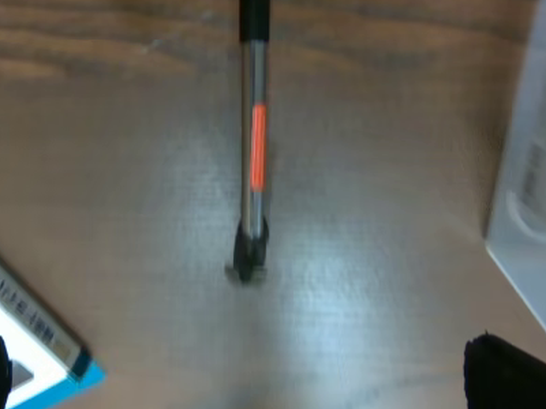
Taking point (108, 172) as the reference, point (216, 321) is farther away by 4.0 centimeters.
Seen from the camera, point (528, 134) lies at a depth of 18.7 centimeters.
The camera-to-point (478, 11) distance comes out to 19.0 centimeters.
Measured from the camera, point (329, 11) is 18.7 centimeters away.
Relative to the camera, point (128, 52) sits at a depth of 19.0 centimeters.
